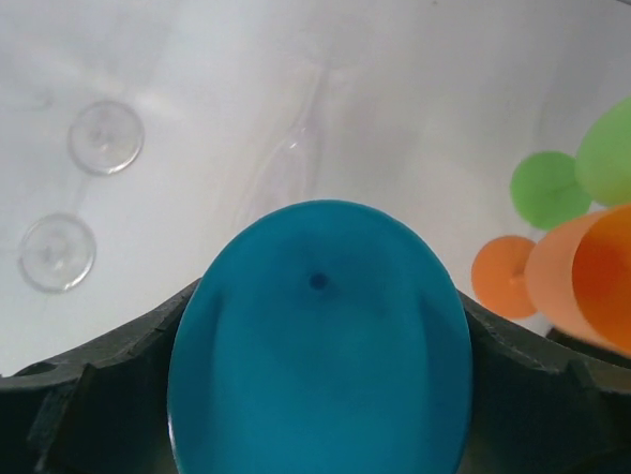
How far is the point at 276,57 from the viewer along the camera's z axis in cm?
40.4

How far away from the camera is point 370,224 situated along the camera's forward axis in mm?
98

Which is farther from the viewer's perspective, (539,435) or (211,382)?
(211,382)

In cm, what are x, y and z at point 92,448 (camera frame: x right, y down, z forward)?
(-3.7, 3.5, 6.9)

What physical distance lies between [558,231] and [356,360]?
20.4 centimetres

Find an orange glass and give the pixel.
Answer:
[613, 281]

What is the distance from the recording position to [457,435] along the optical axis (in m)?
0.088

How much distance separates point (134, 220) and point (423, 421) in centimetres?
36.2

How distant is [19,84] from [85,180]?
0.116 m

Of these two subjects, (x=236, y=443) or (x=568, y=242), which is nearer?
(x=236, y=443)

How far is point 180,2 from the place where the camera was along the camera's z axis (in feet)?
1.352

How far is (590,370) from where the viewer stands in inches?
2.76

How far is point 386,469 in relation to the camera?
8.6cm

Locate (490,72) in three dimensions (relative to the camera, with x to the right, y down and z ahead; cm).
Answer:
(16.9, -15.9, 39.9)

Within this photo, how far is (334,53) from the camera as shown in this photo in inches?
15.89

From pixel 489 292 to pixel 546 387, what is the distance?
0.333m

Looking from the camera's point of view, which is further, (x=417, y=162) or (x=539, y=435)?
(x=417, y=162)

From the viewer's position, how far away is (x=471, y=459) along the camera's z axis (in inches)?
3.95

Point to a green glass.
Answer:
(613, 153)
